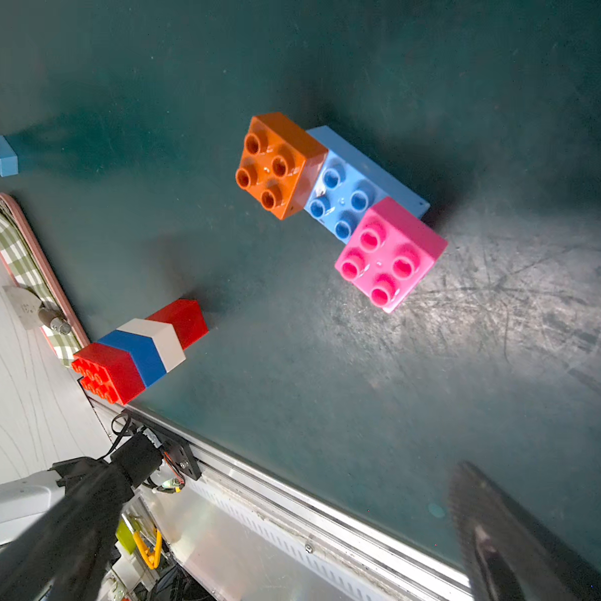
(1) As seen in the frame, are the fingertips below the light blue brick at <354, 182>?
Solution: yes
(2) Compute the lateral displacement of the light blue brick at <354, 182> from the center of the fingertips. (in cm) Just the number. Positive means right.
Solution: +3.6
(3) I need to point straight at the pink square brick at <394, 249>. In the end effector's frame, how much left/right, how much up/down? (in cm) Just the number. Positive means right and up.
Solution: (+4.7, +4.4)
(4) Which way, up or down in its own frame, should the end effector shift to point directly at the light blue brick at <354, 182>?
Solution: up
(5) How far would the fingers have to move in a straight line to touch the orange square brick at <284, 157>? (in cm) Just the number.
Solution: 11.7
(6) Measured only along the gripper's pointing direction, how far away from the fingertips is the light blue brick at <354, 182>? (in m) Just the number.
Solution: 0.097
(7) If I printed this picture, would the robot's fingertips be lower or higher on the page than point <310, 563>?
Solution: higher
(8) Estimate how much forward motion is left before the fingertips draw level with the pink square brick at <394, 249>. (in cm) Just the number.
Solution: 6.6
